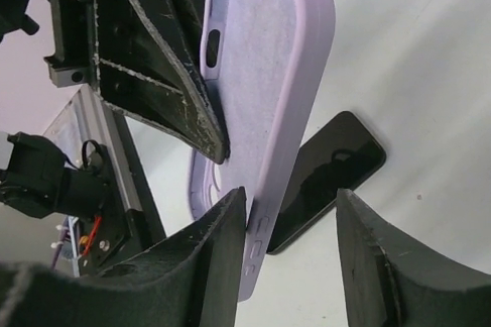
**how far forward along the gripper's axis is the black phone at (342, 155) relative to the finger tips
Measure in cm. Digits only.**
14.5

**Please say if the black phone at (342, 155) is on the left or right of the tool.**
right

**The lilac phone case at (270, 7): how far in front of the fingers, along the direction the hand points in cm? Digits only.**
3.7

**Which direction and how far sideways to align the fingertips with the lilac phone case in cm? Digits only. Positive means left.**
0.6

